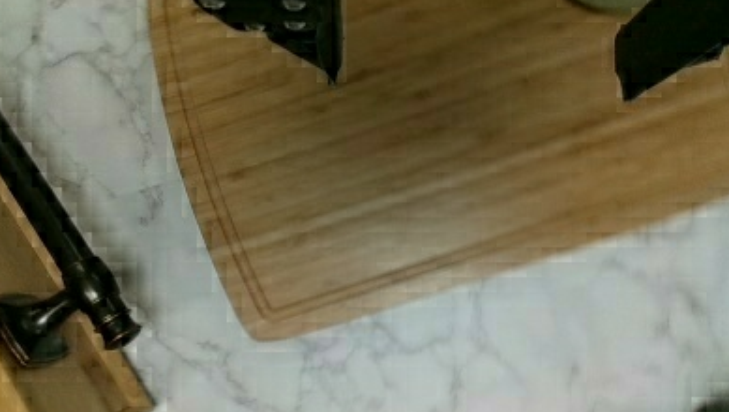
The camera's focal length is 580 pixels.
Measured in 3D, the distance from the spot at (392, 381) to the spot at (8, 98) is 38 centimetres.
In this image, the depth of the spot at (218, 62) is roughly 44 centimetres.
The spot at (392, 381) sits 43 centimetres from the camera.
